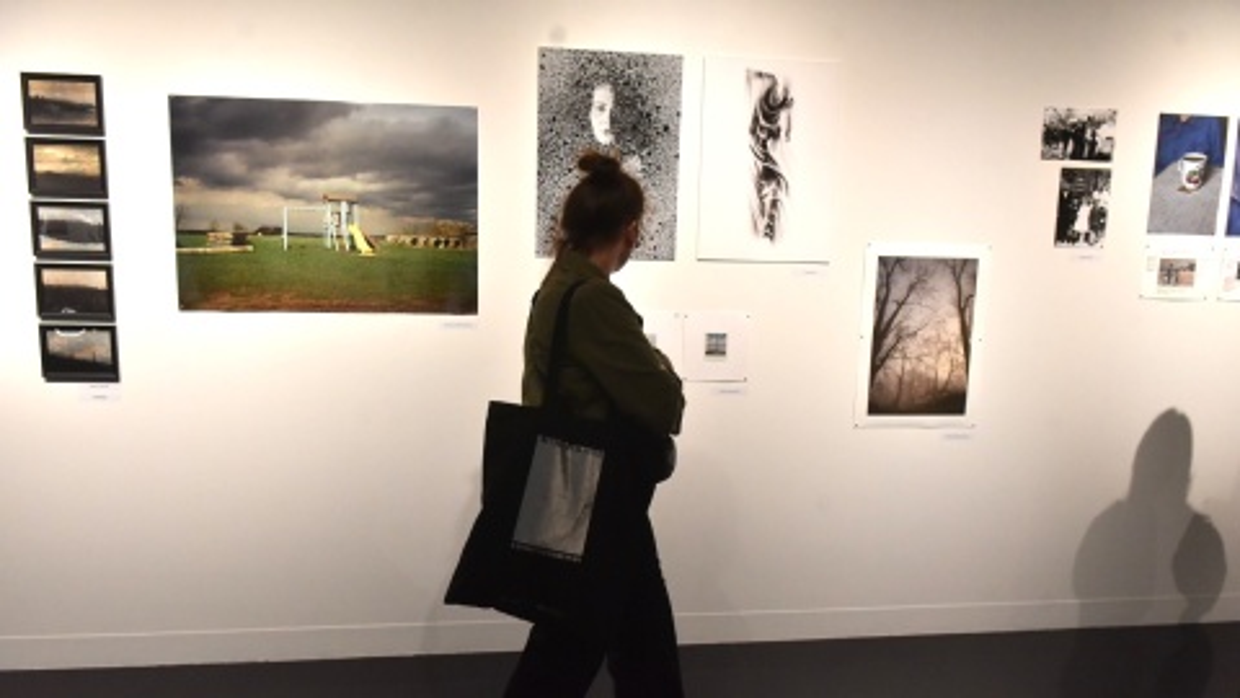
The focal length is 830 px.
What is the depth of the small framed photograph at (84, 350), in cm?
255.3
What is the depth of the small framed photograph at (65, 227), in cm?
250.0
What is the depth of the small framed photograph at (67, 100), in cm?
244.1
